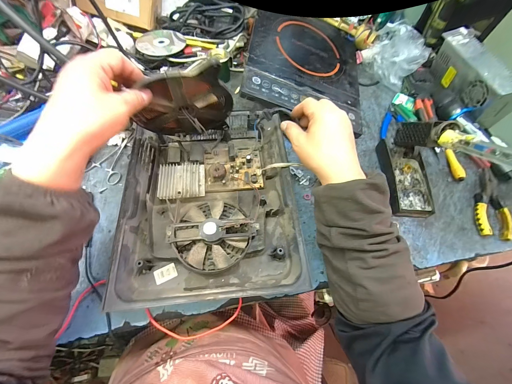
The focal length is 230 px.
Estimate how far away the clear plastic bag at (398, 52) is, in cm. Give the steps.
Opposite edges: (417, 31), (374, 77)
Real span ≈ 15.4 cm
Span in pixels = √((417 − 374)² + (77 − 31)²) = 63 px
Distance = focal length × real span / span in pixels = 230 × 15.4 / 63 = 56.2 cm
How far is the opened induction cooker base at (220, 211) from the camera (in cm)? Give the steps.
Opposite edges: (106, 285), (312, 284)
Real span ≈ 35.6 cm
Span in pixels = √((312 − 106)² + (285 − 284)²) = 206 px
Distance = focal length × real span / span in pixels = 230 × 35.6 / 206 = 39.7 cm
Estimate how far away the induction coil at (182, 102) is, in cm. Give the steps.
Opposite edges: (134, 114), (229, 114)
Real span ≈ 15.4 cm
Span in pixels = 229 − 134 = 95 px
Distance = focal length × real span / span in pixels = 230 × 15.4 / 95 = 37.3 cm
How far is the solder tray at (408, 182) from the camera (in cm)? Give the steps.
Opposite edges: (385, 139), (407, 216)
Real span ≈ 15.7 cm
Span in pixels = √((407 − 385)² + (216 − 139)²) = 80 px
Distance = focal length × real span / span in pixels = 230 × 15.7 / 80 = 45.1 cm
